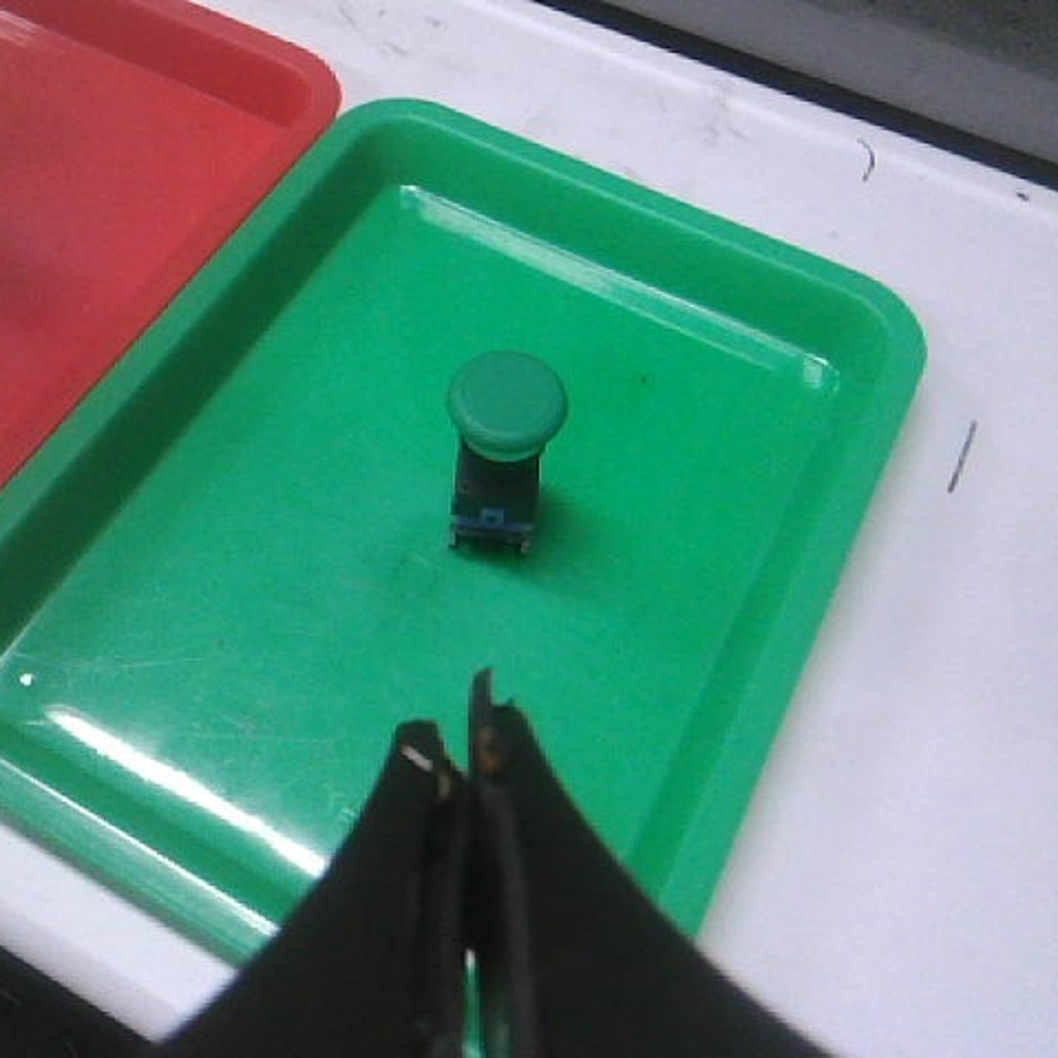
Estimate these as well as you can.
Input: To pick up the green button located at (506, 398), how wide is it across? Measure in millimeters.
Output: Just about 37 millimeters.
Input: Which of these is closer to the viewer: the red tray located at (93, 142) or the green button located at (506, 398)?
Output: It's the green button.
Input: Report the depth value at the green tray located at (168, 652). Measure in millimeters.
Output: Approximately 371 millimeters.
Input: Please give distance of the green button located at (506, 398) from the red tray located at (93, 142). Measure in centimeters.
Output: Best guess: 26.6 centimeters.
